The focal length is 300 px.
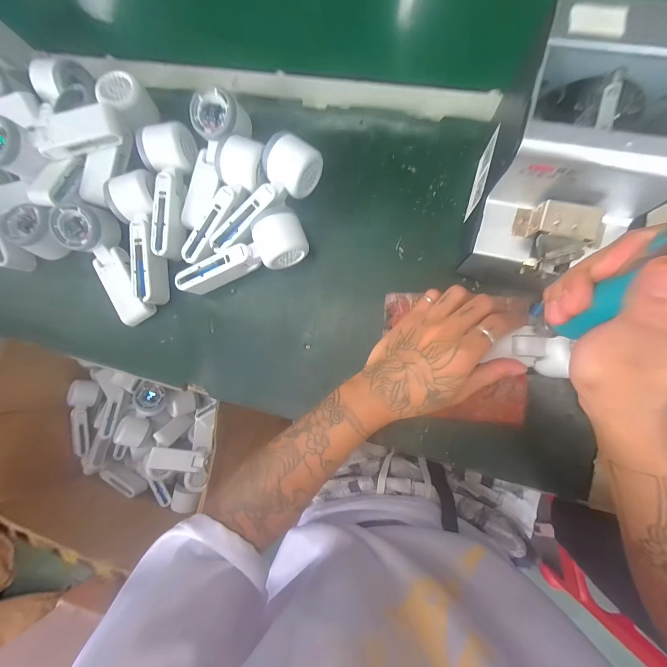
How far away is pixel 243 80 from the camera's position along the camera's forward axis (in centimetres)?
42.1

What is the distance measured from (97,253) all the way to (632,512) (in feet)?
1.975

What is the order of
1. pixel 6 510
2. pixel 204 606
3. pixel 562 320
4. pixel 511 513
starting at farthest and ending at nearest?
pixel 6 510, pixel 511 513, pixel 204 606, pixel 562 320

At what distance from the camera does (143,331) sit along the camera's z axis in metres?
0.409

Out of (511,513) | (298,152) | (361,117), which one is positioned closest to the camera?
(298,152)

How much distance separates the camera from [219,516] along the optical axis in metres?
0.299

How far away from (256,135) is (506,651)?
60.1 centimetres

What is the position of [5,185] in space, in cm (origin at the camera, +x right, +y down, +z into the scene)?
(-48.1, -21.7, 44.4)

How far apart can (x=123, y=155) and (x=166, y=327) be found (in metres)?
0.230

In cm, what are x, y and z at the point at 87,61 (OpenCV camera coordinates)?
(-35.7, -39.6, 44.0)

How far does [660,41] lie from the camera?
0.212 m

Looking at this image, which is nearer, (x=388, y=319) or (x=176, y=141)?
(x=388, y=319)

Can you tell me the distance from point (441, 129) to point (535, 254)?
0.206 metres

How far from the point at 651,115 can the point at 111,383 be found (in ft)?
2.948

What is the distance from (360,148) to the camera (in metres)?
0.379

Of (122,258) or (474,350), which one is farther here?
(122,258)

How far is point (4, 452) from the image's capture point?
0.614 m

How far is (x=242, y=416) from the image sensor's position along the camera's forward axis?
1.641ft

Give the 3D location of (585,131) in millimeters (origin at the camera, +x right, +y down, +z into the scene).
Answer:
(178, -142, 213)

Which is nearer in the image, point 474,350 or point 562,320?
point 562,320

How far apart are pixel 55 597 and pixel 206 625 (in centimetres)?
154.7

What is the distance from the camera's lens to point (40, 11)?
650 mm

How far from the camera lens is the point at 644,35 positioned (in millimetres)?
212
